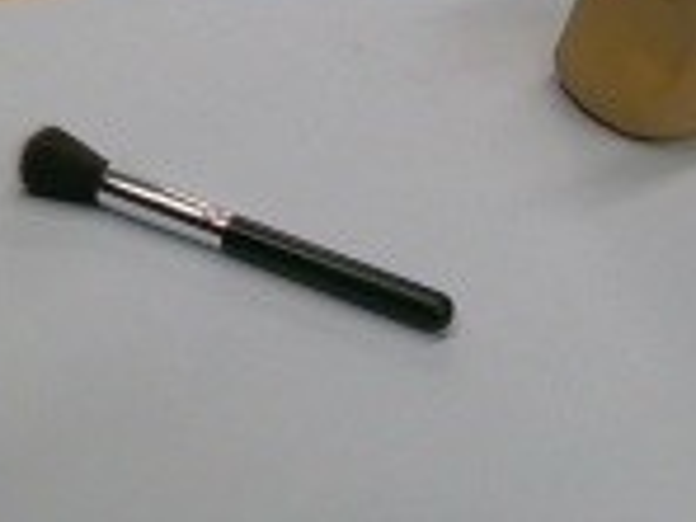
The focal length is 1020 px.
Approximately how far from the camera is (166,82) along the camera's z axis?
1.281ft

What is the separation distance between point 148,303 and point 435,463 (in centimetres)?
9.6

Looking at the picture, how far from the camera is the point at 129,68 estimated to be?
0.395 meters

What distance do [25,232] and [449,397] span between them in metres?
0.142

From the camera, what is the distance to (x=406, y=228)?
0.340m

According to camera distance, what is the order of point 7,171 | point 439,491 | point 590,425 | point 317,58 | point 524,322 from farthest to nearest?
point 317,58 → point 7,171 → point 524,322 → point 590,425 → point 439,491

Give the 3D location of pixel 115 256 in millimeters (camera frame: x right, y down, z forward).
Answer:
(-73, -2, 316)

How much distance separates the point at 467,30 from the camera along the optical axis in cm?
44.2

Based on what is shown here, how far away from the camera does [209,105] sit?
1.249 ft

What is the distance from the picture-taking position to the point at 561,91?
412 millimetres

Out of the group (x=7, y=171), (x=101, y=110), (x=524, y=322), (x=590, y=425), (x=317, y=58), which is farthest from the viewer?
(x=317, y=58)

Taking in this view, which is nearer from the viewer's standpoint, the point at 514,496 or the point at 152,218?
the point at 514,496

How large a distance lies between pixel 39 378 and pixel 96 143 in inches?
4.28

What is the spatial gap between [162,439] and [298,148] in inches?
5.37

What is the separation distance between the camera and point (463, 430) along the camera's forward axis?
0.281 metres

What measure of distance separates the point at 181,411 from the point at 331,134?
0.138m

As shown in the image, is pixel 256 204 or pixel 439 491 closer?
pixel 439 491

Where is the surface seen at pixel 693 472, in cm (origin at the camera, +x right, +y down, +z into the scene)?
(9.1, 5.6, 27.9)

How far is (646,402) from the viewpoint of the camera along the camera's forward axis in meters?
0.295

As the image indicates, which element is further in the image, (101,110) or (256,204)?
(101,110)

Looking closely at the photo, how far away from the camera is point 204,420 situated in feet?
0.899

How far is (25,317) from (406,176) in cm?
14.1

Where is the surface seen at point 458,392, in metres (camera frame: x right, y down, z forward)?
(0.030, 0.036, 0.291)
